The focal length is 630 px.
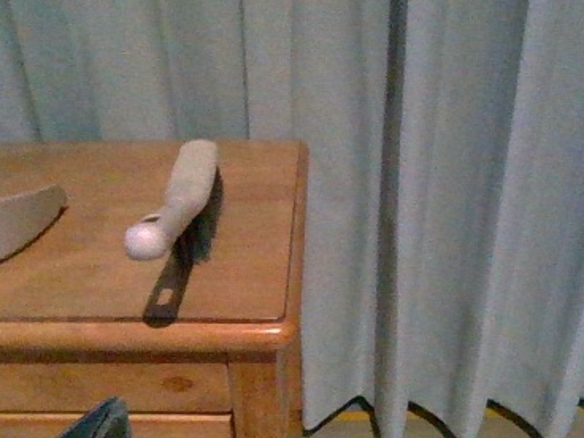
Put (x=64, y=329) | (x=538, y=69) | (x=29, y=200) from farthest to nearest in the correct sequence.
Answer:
(x=538, y=69)
(x=29, y=200)
(x=64, y=329)

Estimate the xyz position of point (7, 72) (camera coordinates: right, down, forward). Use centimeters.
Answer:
(-34.5, -17.7, 80.5)

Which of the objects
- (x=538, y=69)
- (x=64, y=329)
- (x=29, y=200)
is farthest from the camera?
(x=538, y=69)

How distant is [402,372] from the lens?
3.058 ft

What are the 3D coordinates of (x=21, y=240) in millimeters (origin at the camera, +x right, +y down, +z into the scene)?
(-241, 20, 579)

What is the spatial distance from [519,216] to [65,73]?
0.599 m

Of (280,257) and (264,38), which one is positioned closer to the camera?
(280,257)

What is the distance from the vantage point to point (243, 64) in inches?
32.06

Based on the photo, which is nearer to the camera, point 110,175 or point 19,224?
point 19,224

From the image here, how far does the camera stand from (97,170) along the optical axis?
29.31 inches

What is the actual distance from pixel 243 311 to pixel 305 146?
0.394 m

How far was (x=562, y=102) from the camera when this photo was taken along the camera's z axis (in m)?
0.768

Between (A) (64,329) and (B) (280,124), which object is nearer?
(A) (64,329)

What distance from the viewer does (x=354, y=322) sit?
999mm

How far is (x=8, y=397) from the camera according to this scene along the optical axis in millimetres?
519

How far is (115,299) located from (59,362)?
6.6 centimetres

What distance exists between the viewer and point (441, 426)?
106.4 centimetres

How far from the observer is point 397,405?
3.171 feet

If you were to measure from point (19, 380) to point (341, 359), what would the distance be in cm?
60.9

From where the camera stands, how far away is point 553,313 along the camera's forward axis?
0.922 meters

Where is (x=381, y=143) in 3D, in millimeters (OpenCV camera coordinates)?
(119, -98, 841)

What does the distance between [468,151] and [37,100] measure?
0.555m
